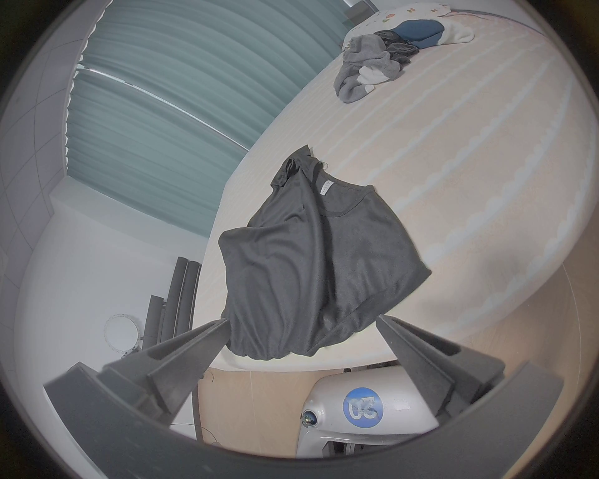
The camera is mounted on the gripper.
I want to know how far pixel (286, 223) is from the camera. In inches, please. Answer in JSON.
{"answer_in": 13.8}
Of the two, pixel (233, 138) and pixel (354, 356), which is closest to the camera? Answer in JSON.
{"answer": "pixel (354, 356)"}
Find the real distance, not the image one, between pixel (233, 138) and pixel (286, 223). In inches, please. Answer in JSON.
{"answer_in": 60.8}
Does the camera see pixel (267, 240) from a shorter distance than pixel (362, 191)? Answer in JSON.
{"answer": false}
Range to pixel (364, 210) (inches)? Answer in JSON.
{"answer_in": 8.5}
Any idea how far pixel (364, 210) is from pixel (176, 201) (inches)? Answer in JSON.
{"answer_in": 94.9}
depth of pixel (176, 201)
In inches, please. Answer in JSON.
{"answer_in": 71.3}
